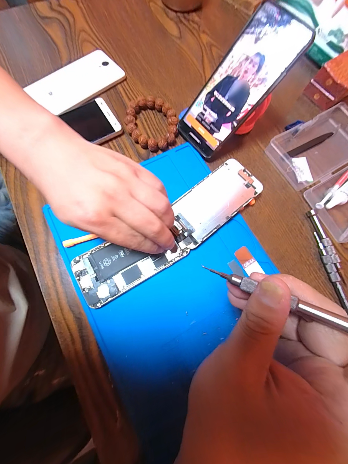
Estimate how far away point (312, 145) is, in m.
0.283
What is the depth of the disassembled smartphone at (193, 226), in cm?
23.5
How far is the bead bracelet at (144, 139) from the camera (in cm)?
27.9
